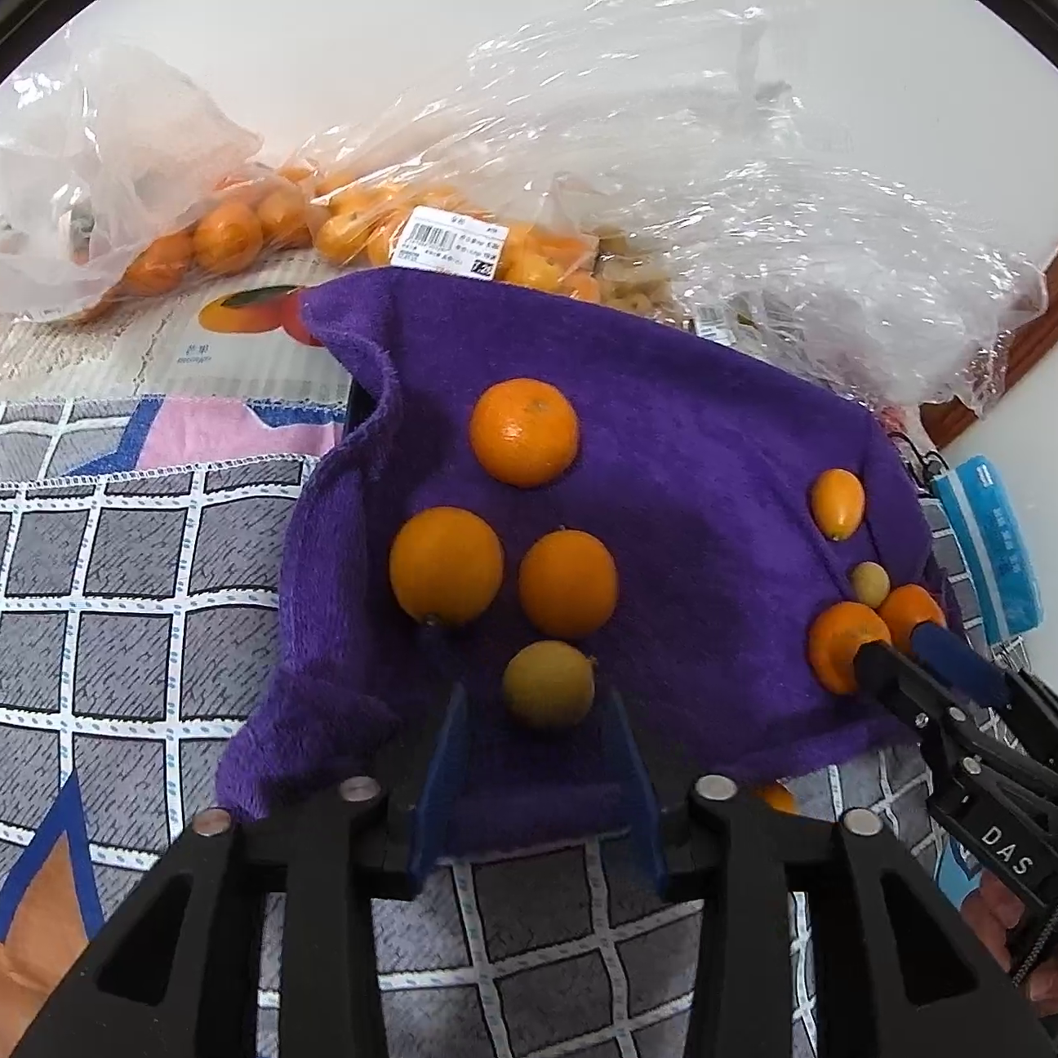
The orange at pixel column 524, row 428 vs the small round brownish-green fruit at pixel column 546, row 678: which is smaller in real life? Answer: small round brownish-green fruit
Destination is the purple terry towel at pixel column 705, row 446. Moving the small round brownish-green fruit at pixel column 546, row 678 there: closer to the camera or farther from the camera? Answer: farther
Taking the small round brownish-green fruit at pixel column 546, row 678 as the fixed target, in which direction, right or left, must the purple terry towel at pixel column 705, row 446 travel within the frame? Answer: left
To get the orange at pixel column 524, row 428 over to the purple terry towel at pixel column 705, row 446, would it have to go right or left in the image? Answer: right
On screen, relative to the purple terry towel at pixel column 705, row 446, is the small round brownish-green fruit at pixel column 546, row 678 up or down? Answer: down
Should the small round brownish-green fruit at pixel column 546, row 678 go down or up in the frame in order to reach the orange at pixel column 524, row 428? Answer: up
